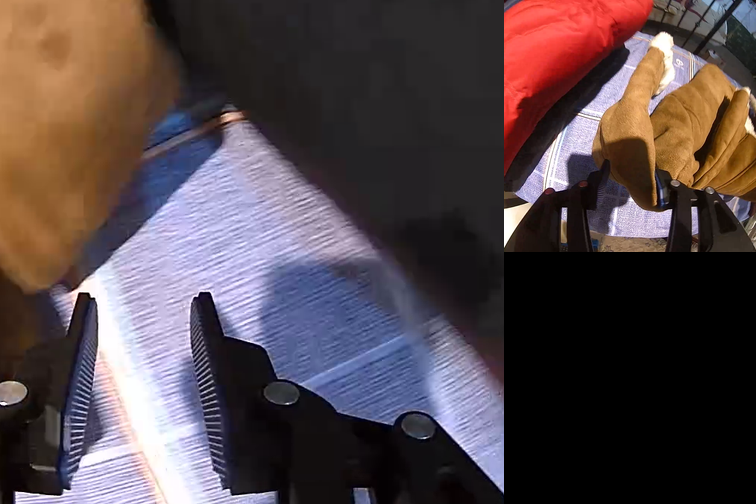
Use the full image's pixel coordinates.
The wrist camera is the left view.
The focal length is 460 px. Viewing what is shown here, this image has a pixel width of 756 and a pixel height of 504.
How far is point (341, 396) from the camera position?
215mm

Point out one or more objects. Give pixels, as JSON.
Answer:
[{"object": "black garment", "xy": [405, 4]}]

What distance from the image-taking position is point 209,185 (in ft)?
0.737

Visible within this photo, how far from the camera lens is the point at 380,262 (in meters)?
0.219

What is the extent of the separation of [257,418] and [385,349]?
0.149 metres

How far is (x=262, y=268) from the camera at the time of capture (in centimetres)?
22.1

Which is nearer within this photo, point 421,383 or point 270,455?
point 270,455

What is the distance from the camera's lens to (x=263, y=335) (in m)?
0.220

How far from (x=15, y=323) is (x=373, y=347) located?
183 millimetres

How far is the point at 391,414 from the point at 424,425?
149 mm

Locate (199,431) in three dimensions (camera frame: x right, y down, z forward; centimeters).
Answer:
(-2.3, 9.4, 22.5)

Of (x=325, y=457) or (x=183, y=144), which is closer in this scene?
(x=325, y=457)

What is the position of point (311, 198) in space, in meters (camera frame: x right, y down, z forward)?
(0.030, -0.025, 0.223)

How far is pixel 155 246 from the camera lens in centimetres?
22.4

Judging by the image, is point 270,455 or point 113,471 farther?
point 113,471

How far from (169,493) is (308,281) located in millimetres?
138

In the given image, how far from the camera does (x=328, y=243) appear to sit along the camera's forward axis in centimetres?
22.1

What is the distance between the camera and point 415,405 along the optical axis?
212 millimetres
